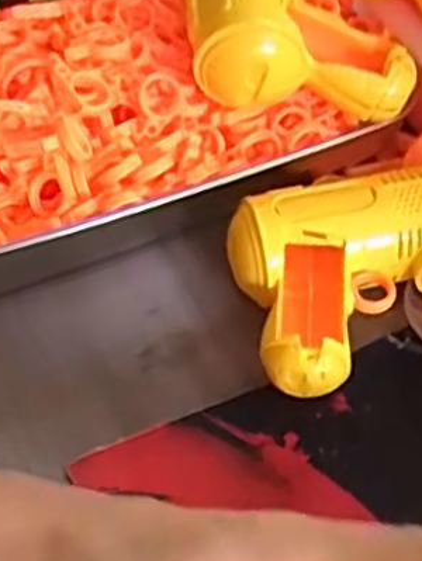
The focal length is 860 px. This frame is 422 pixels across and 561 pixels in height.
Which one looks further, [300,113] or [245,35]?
[300,113]

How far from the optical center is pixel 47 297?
18.99 inches

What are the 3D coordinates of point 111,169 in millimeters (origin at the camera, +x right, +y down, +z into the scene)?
(-50, -55, 453)

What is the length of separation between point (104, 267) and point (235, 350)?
3.57 inches

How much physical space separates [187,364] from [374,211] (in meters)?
0.125

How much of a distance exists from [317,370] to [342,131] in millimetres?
158

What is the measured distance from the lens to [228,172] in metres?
0.469

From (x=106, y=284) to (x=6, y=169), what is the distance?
0.080 m

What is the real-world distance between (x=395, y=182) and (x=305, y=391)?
0.413 feet

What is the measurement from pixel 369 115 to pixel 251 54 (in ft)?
0.260

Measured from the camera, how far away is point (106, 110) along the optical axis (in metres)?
0.472

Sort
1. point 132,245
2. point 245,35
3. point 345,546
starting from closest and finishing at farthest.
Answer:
point 345,546, point 245,35, point 132,245

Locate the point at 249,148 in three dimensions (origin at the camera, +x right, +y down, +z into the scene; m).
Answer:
(0.022, -0.071, 0.491)

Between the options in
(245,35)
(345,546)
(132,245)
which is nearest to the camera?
(345,546)

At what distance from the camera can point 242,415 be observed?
17.43 inches

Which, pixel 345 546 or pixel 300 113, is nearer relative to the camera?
pixel 345 546

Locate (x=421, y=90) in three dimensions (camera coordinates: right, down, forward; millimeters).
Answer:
(118, -104, 499)

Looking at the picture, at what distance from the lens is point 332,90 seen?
1.557 ft

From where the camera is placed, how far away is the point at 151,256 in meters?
0.495

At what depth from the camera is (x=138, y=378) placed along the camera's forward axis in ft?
1.487

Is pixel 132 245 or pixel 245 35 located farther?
pixel 132 245

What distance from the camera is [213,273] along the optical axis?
1.647 feet

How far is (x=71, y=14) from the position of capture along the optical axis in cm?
50.4
